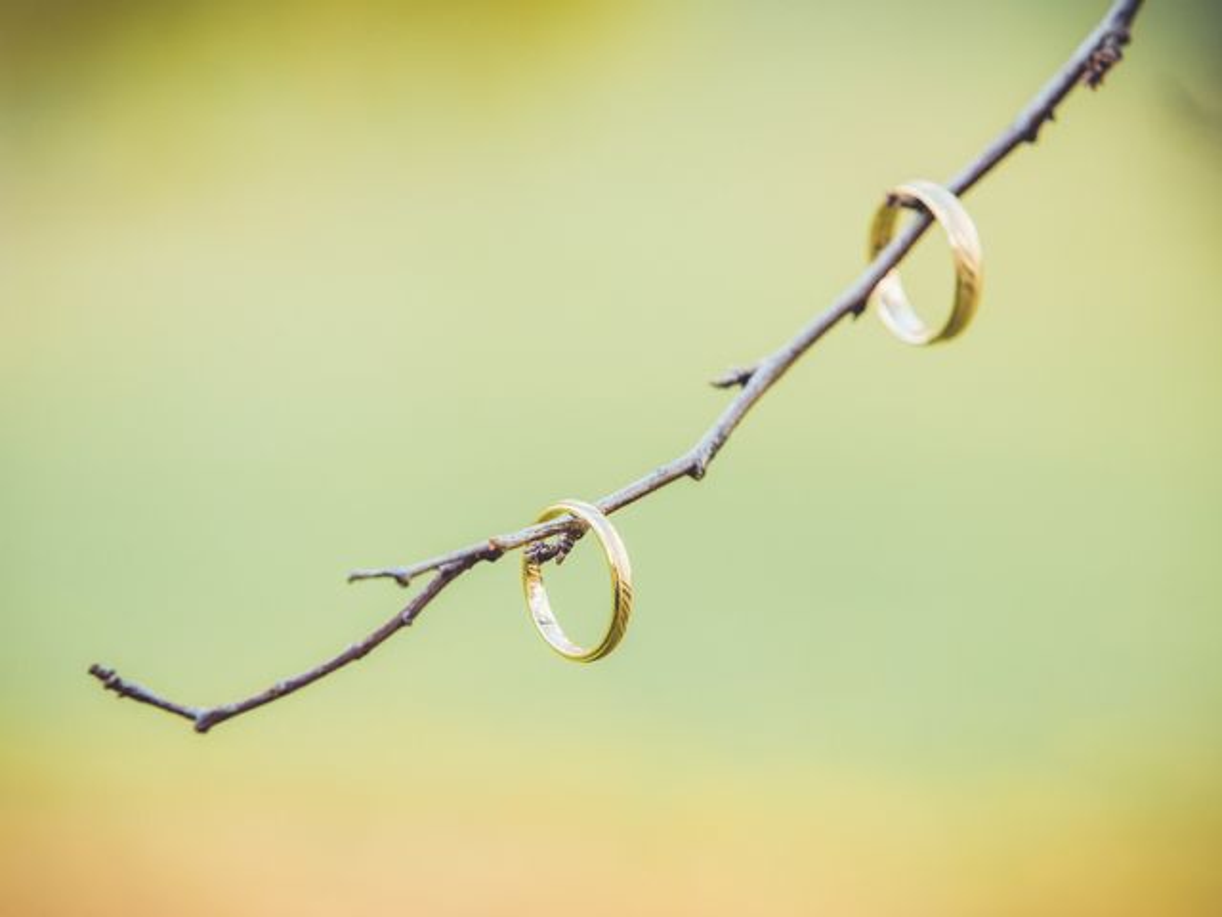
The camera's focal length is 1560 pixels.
Input: Next: overall length of the gold ring near column 959, row 249. (Unit: cm) Tell me briefly.
Output: Looks like 2.1 centimeters.
